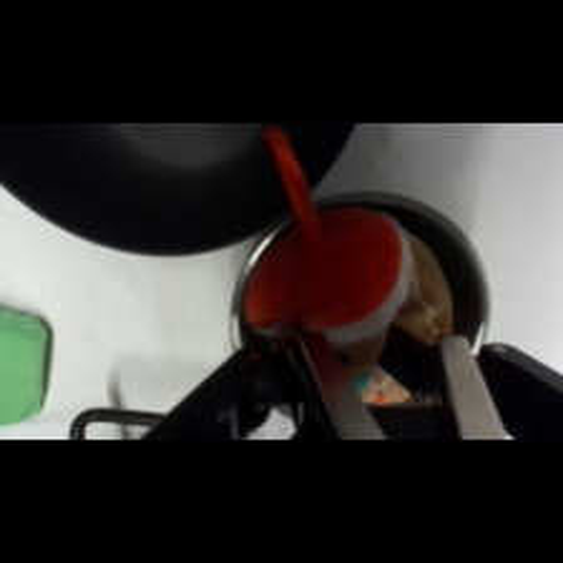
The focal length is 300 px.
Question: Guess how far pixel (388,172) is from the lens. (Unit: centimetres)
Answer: 17.8 cm

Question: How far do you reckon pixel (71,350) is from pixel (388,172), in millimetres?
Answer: 235 mm

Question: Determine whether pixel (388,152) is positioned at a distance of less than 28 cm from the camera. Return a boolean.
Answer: true

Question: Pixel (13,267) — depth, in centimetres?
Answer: 19.2 cm

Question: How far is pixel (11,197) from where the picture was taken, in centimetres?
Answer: 18.1 cm

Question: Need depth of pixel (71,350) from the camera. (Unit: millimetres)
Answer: 206 mm

